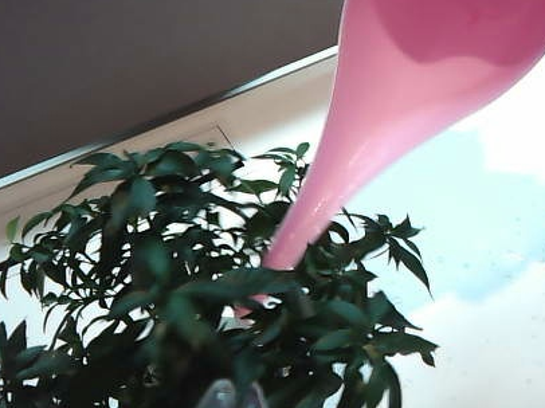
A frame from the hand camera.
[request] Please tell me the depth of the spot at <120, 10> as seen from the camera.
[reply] 69.2 centimeters
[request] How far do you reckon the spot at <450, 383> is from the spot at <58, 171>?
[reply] 55.0 centimeters
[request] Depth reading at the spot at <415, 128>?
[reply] 35.9 centimeters
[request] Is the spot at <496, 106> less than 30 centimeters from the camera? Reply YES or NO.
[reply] NO
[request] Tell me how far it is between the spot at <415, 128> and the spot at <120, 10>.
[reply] 45.8 centimeters
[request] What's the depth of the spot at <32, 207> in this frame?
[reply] 76.7 centimeters
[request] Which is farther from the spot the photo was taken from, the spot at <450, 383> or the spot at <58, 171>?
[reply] The spot at <58, 171>
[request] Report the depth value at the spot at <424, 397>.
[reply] 52.1 centimeters
